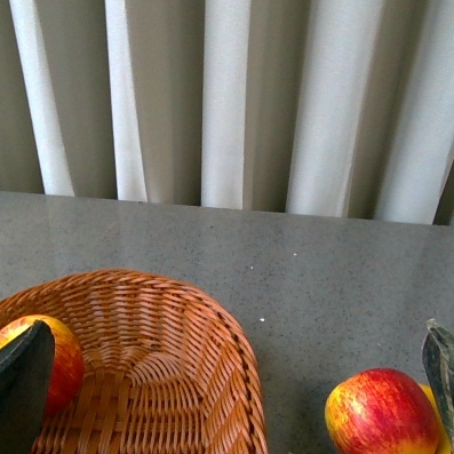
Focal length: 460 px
**Determine if the end effector, advanced 20 cm along its pointing direction, would still be short of the wicker basket located at (x=161, y=430).
(A) Yes (B) No**
B

**What lateral correction lines the TCP up with the wicker basket located at (x=161, y=430)?
(A) right 3.1 cm (B) left 3.1 cm**
B

